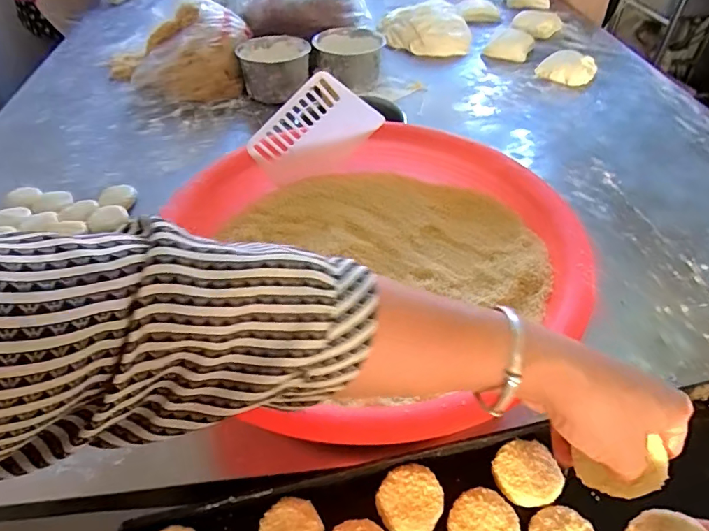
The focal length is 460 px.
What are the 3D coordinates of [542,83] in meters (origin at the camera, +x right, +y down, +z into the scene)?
(0.407, -0.394, 0.994)

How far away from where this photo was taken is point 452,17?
111.0 centimetres

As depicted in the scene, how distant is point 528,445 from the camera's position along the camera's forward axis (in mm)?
440

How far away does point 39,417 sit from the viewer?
204 millimetres

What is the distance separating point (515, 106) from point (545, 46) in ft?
0.880

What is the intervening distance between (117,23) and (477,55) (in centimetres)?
101.6

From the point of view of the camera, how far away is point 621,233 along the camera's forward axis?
66.9 cm

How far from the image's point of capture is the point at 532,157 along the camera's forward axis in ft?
2.665

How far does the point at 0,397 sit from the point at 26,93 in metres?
1.142

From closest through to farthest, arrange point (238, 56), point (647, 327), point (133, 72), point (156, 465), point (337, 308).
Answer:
point (337, 308)
point (156, 465)
point (647, 327)
point (238, 56)
point (133, 72)

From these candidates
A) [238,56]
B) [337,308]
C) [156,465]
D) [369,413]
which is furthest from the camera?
[238,56]

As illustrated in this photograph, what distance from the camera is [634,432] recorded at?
27.4 cm

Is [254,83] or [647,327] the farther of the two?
[254,83]

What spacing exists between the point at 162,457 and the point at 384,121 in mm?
478

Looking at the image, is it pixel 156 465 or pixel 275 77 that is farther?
pixel 275 77

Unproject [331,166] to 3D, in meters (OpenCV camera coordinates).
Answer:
(-0.031, -0.133, 0.618)

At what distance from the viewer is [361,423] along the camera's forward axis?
0.337 m

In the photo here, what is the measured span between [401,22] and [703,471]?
3.487ft

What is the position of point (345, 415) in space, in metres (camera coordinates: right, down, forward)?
(-0.007, 0.110, 0.336)

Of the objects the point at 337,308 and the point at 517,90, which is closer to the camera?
the point at 337,308

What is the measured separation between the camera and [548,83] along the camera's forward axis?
3.253ft

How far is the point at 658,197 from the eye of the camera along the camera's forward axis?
72.3cm

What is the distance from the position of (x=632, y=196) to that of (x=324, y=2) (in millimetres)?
724
